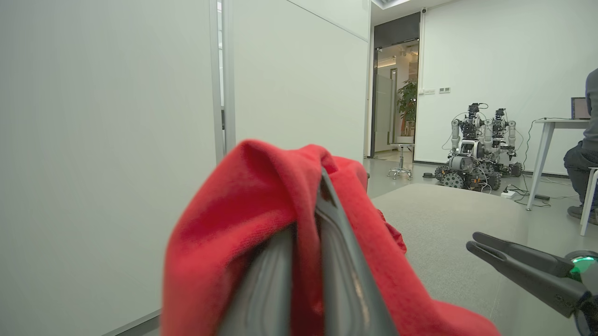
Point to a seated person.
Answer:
(583, 154)

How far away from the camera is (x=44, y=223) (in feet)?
1.70

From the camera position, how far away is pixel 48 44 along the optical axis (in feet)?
1.60

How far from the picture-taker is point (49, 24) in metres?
0.48

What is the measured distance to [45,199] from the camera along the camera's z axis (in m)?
0.52

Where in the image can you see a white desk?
(560,122)
